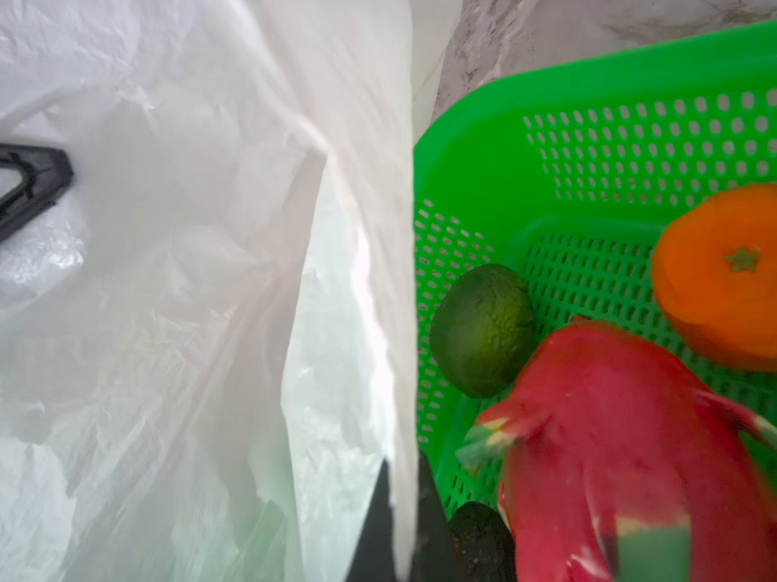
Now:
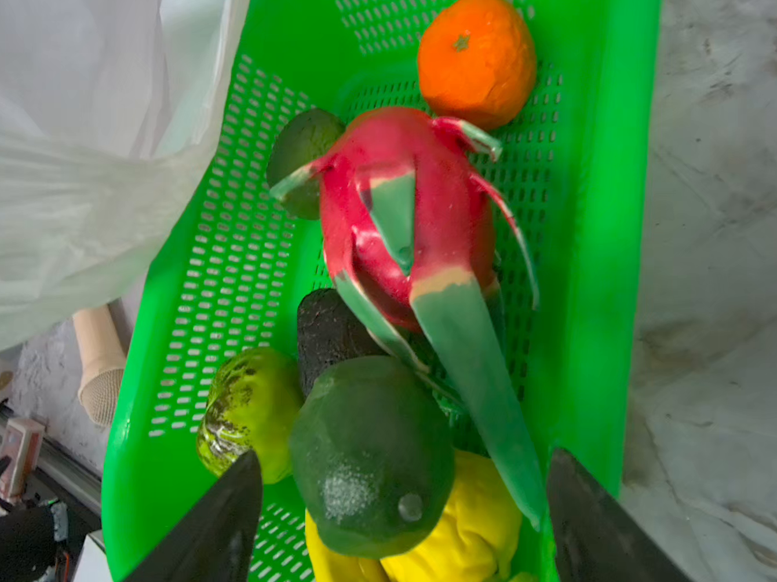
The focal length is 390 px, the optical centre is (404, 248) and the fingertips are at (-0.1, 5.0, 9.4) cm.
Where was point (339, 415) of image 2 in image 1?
out of view
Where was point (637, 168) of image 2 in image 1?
out of view
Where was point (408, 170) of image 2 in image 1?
[680, 516]
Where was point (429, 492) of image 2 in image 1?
out of view
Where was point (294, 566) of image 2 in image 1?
out of view
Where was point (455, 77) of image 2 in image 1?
[728, 307]
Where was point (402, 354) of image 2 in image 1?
out of view
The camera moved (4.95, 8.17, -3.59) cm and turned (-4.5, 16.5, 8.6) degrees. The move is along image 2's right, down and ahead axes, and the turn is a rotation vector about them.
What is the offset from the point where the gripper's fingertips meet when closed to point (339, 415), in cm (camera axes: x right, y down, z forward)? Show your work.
Match in image 1: out of view, so can't triangulate
Depth by eye ≈ 13.2 cm
Right of the camera ≈ -2.2 cm
Down from the camera ≈ 5.3 cm
From the fingertips = (right, down, depth) − fingertips = (-2.2, 5.3, 13.2) − (-0.1, 5.0, 9.4) = (-2.1, 0.3, 3.8) cm
Between the fingers? no
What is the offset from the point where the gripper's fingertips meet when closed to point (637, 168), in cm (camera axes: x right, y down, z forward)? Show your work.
Match in image 1: out of view, so can't triangulate
Depth by eye ≈ 12.1 cm
Right of the camera ≈ 7.2 cm
Down from the camera ≈ -2.3 cm
From the fingertips = (right, down, depth) − fingertips = (7.2, -2.3, 12.1) − (-0.1, 5.0, 9.4) = (7.3, -7.3, 2.7) cm
Between the fingers? no
